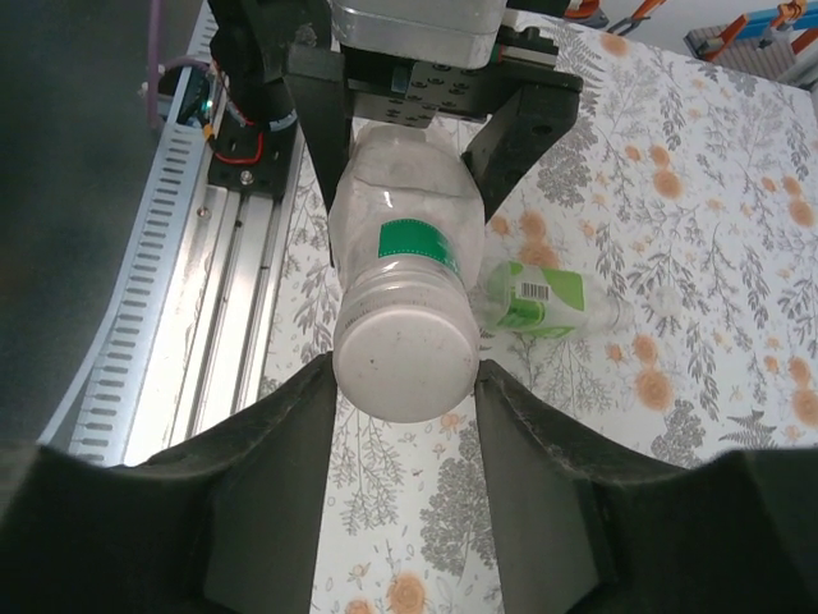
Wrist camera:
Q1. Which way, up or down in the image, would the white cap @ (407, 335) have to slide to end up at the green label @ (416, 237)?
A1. up

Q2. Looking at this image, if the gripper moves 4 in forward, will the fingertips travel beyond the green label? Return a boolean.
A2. true

